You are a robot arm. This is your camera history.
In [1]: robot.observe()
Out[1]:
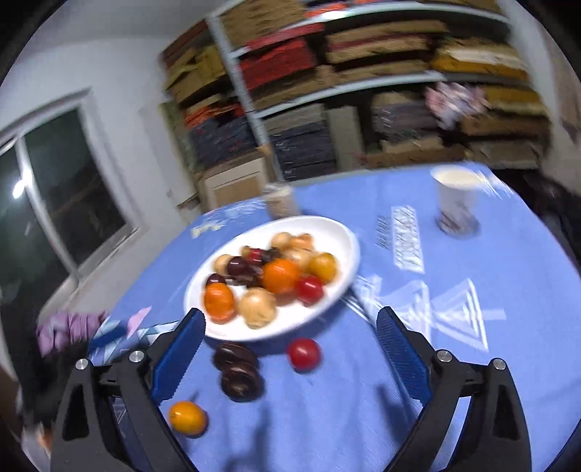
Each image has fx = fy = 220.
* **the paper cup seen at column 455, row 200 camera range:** 23.1 cm
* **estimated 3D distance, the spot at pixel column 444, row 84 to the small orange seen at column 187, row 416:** 152.3 cm
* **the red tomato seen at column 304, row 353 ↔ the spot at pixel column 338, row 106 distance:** 134.6 cm
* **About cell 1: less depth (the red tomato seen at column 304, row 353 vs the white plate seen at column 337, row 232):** the red tomato
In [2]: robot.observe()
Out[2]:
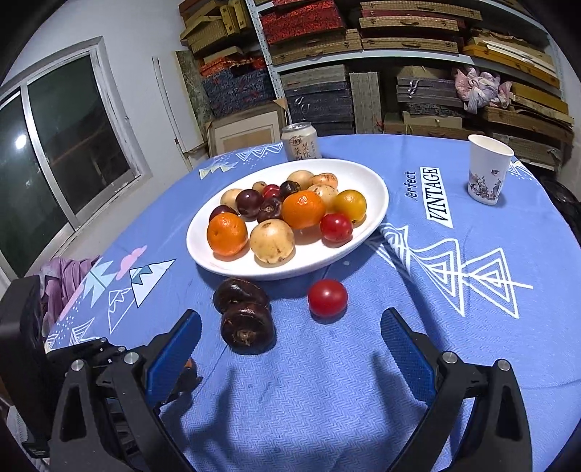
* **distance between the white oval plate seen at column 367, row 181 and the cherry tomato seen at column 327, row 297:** 18.2 cm
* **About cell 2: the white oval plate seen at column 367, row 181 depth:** 27.5 cm
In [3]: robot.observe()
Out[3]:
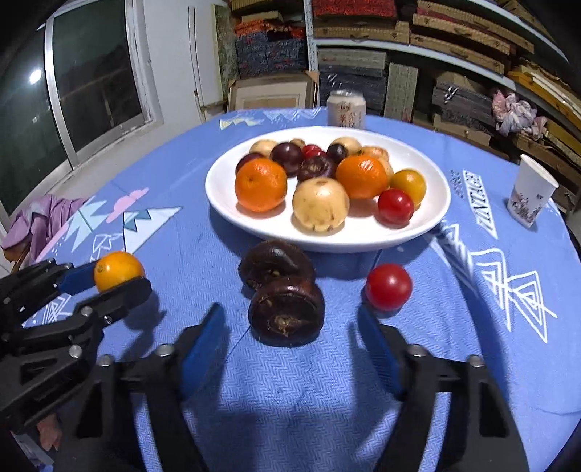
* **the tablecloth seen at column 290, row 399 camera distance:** 10.3 cm
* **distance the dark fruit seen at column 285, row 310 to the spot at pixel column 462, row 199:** 26.0 cm
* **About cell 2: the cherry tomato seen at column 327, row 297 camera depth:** 16.4 cm
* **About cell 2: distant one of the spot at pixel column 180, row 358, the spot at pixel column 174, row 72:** the spot at pixel column 174, row 72
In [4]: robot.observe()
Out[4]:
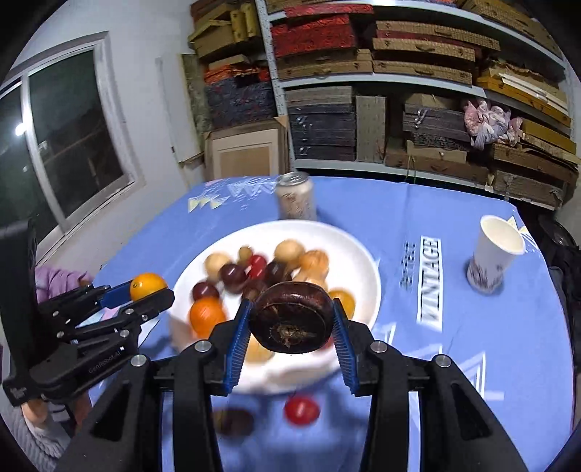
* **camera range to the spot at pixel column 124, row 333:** 9.9 cm
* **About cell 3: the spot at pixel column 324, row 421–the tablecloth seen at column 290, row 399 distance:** 2.3 cm
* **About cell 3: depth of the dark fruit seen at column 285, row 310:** 11.3 cm
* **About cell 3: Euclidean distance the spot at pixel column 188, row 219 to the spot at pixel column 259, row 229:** 12.4 cm
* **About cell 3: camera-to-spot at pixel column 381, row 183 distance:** 16.9 cm
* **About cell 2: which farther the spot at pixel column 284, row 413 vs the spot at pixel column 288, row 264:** the spot at pixel column 288, row 264
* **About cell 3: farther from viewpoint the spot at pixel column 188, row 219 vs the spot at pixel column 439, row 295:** the spot at pixel column 188, row 219
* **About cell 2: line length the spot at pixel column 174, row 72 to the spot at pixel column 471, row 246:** 181.5 cm
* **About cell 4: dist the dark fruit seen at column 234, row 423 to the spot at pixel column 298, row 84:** 137.4 cm
